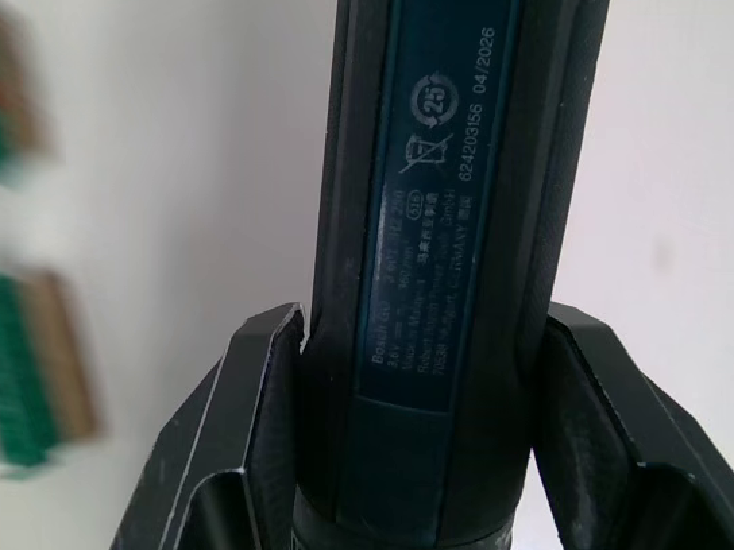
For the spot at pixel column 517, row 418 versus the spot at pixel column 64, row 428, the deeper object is the spot at pixel column 64, row 428.
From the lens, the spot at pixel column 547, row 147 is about 7 centimeters away.
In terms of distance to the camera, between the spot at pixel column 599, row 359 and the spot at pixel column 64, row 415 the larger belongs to the spot at pixel column 64, row 415.
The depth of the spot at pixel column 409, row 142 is 7 centimeters.
